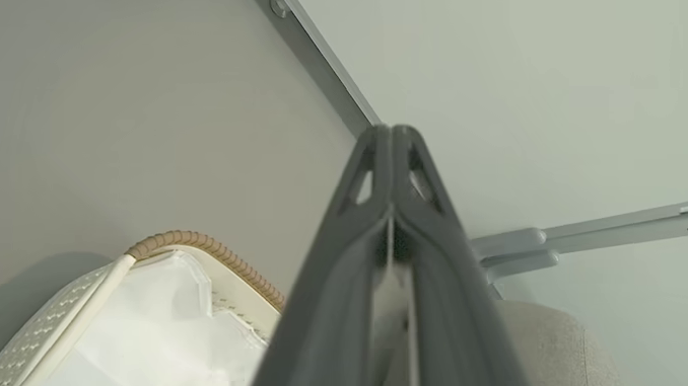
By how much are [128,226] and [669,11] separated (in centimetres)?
67.7

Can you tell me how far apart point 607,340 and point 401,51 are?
814 millimetres

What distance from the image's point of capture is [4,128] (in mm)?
456

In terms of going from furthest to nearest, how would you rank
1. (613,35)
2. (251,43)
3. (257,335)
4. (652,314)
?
(652,314), (251,43), (613,35), (257,335)

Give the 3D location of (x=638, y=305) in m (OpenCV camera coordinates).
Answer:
(0.584, 0.223, 0.982)

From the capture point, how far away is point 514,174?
0.83 m

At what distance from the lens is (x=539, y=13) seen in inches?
24.18

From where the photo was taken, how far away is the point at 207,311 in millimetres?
480

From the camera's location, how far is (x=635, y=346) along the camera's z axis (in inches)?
42.53

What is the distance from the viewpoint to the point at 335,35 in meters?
0.73

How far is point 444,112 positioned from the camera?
0.78 m

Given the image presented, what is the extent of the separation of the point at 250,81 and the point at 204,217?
0.22 m

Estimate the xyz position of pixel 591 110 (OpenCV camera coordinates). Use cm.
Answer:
(36.4, -11.9, 69.7)

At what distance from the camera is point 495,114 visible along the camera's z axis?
2.471 ft

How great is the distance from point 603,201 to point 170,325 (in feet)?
2.25

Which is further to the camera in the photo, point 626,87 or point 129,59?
point 626,87

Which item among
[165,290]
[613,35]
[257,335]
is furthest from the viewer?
[613,35]

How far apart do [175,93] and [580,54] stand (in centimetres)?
53.5

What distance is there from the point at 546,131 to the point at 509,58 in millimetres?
144

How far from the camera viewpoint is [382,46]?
721 mm

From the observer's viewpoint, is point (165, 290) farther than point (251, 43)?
No

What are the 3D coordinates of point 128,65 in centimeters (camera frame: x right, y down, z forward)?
(-24.6, -14.6, 56.4)

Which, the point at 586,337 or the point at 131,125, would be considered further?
the point at 586,337
